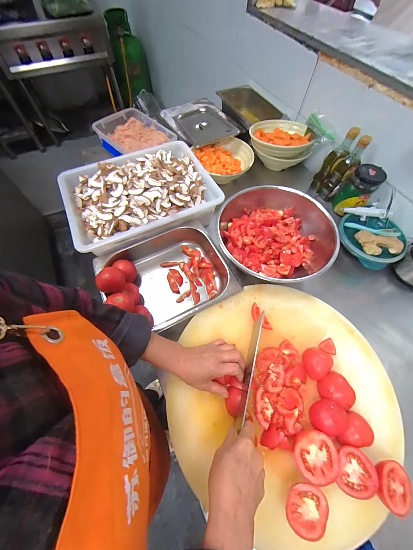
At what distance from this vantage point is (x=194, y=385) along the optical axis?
0.420 m

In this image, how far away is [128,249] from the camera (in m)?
0.634

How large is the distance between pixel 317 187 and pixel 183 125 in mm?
622

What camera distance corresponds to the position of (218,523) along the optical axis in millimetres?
262

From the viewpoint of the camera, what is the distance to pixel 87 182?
0.629 metres

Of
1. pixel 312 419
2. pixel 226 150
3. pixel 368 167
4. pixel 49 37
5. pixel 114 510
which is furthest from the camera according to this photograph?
pixel 49 37

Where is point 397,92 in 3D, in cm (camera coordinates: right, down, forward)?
(48.3, -46.6, 54.6)

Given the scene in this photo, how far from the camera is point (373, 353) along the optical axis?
1.610 feet

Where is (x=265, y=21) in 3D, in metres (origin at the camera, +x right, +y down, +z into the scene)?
(0.238, -1.034, 0.845)

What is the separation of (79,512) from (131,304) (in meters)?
0.388

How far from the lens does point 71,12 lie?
144.5cm

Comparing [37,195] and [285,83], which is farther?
[37,195]

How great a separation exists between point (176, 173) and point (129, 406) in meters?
0.629

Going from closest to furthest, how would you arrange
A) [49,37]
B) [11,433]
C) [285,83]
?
[11,433], [285,83], [49,37]

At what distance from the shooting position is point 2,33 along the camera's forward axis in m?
1.340

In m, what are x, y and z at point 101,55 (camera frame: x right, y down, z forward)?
(-0.766, -1.600, 1.503)

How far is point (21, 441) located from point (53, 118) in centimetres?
280.5

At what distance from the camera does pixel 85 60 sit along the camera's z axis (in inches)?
59.51

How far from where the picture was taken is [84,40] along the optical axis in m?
1.512

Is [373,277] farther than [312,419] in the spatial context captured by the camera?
Yes

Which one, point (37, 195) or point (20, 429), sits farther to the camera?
point (37, 195)

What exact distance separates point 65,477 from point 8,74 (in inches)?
102.90

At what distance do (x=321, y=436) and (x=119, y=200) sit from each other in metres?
0.681
